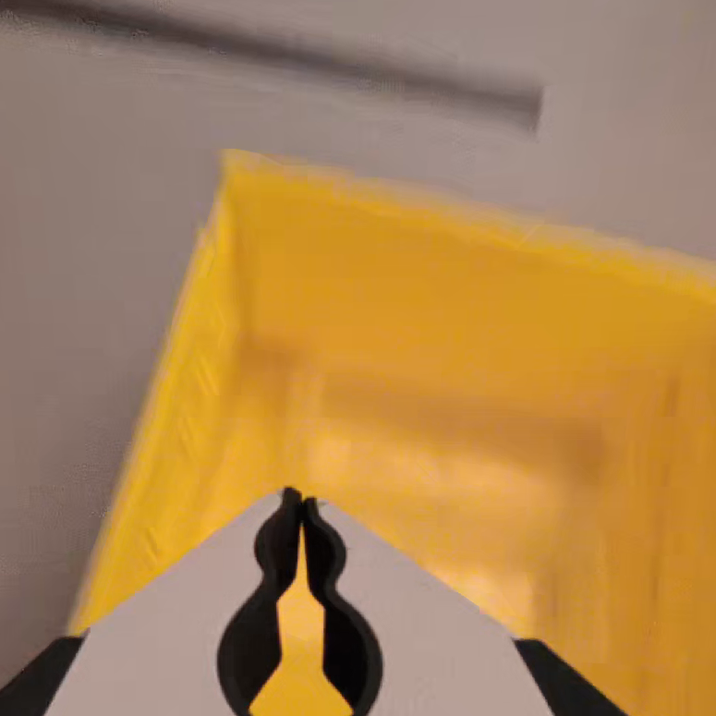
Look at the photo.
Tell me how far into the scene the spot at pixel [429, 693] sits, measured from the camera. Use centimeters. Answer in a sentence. The camera sees the spot at pixel [429, 693] at a depth of 8.0cm.
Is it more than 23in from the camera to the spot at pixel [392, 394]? No.
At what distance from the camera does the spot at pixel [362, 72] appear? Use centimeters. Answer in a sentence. The estimated depth of the spot at pixel [362, 72] from the camera is 48.3cm.
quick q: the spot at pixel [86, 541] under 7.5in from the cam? No.
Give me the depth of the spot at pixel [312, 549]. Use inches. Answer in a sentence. From where the picture was taken, the spot at pixel [312, 549] is about 4.8in away.
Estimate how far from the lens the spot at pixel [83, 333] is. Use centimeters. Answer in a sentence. The spot at pixel [83, 333] is at a depth of 37.0cm.
